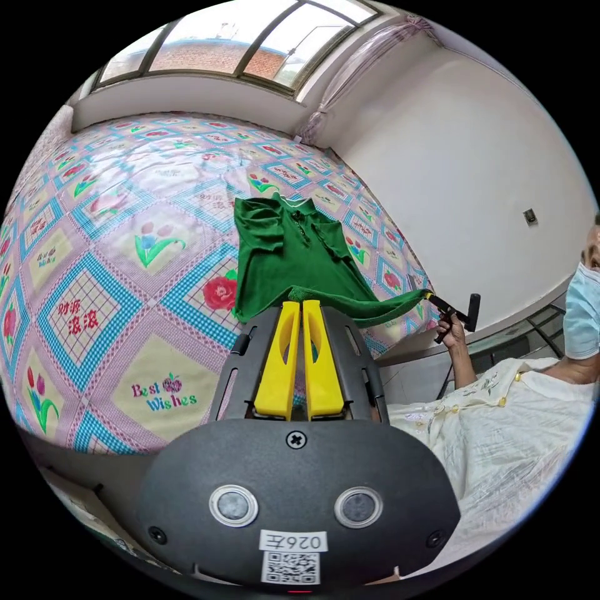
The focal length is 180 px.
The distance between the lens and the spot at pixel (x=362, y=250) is 1047mm.
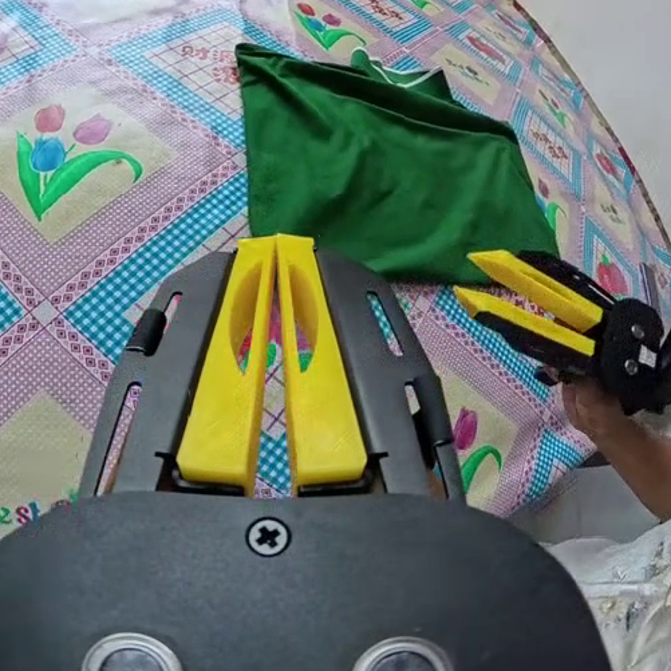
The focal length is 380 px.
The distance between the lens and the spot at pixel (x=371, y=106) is 622mm.
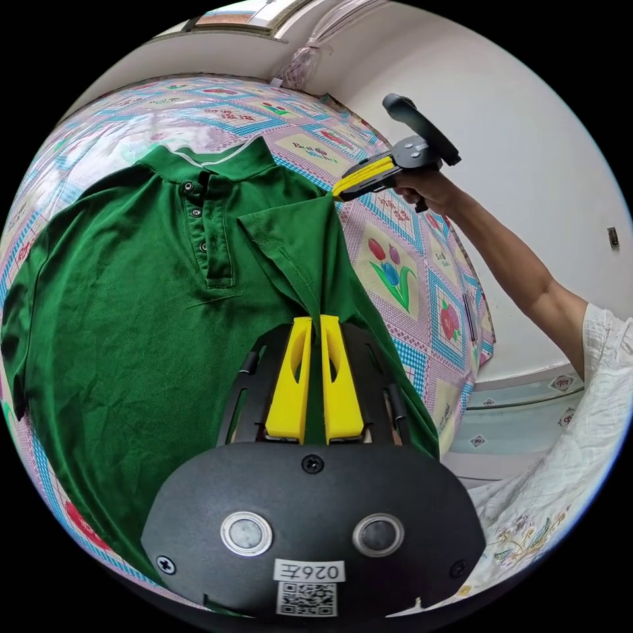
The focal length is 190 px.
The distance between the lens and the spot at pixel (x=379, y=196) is 553mm.
